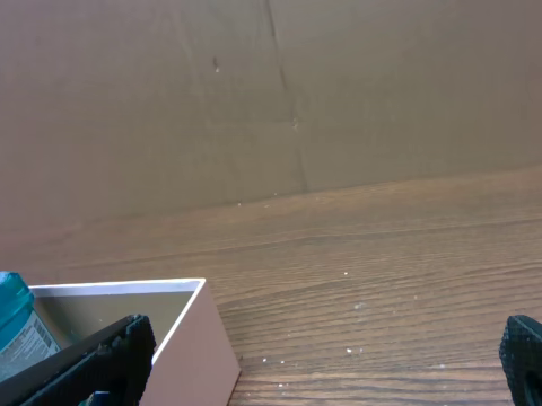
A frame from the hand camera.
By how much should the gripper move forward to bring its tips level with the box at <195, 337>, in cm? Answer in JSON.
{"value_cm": 12.0}

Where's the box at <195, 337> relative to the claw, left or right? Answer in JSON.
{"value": "left"}

